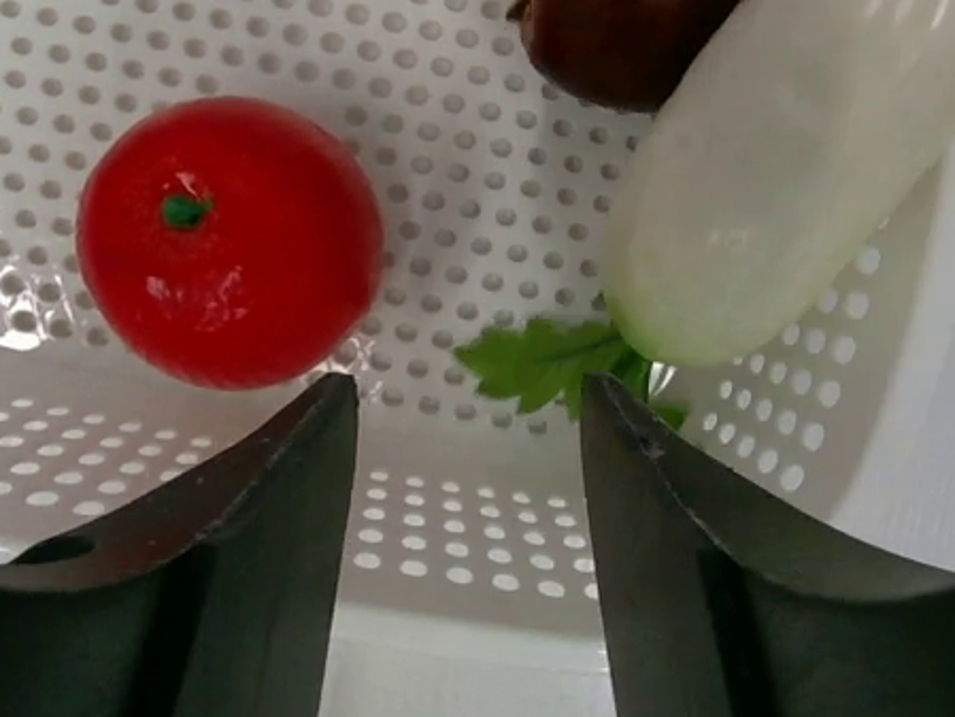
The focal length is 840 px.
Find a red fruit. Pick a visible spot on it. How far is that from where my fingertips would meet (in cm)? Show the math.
Where the fingertips would meet: pixel (465, 388), depth ≈ 14.9 cm
Red fruit: pixel (228, 235), depth ≈ 19.6 cm
Ahead = object depth − fingertip depth = 19.6 − 14.9 = 4.7 cm
Right of the fingertips ≈ -5.7 cm
Down from the fingertips ≈ -3.0 cm
Straight-line distance = √(ahead² + right² + down²) = √(4.7² + (-5.7)² + (-3.0)²) = 8.0 cm
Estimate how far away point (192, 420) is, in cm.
25.8
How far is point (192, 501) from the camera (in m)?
0.087
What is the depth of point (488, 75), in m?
0.267
